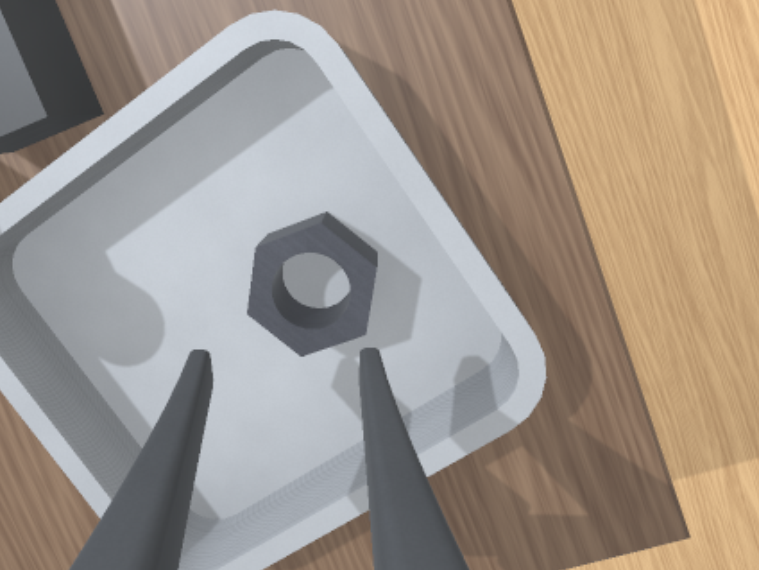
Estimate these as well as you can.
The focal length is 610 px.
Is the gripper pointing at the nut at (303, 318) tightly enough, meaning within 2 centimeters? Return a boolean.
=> True
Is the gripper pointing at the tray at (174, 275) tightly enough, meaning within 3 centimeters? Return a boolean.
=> False
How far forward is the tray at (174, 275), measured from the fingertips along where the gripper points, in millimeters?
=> 52 millimeters.
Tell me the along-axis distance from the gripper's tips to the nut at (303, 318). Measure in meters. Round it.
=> 0.03 meters.
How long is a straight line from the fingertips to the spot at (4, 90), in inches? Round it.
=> 4 inches.
